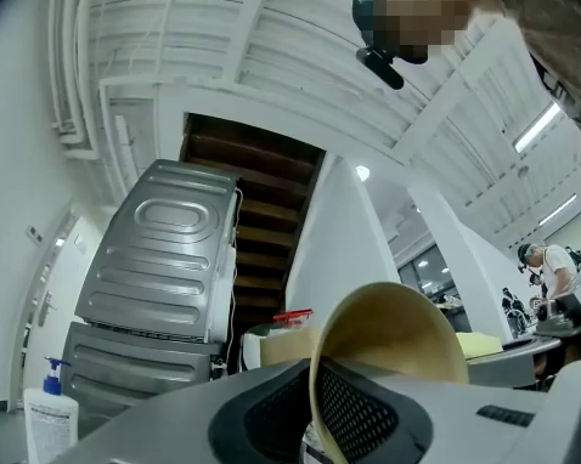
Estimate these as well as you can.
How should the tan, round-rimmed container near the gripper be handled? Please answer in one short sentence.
Grip it gently by its rim and keep it steady while lifting it.
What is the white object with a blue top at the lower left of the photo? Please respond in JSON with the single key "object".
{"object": "pump bottle"}
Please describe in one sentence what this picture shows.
The picture shows a wide-angle, low view of an indoor workspace with a tan container by a dark gripper, grey metal panels, the underside of a staircase, and people in the background.
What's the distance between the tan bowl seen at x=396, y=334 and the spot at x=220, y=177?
Around 98 centimeters, point to point.
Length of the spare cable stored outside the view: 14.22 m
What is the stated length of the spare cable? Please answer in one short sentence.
The spare cable is 14.22 m long.
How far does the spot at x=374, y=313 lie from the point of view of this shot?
Approximately 12 centimeters.
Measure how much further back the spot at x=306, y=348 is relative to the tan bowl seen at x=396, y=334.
Around 23 centimeters deeper.
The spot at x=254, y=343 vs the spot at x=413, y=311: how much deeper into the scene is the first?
97 centimeters.
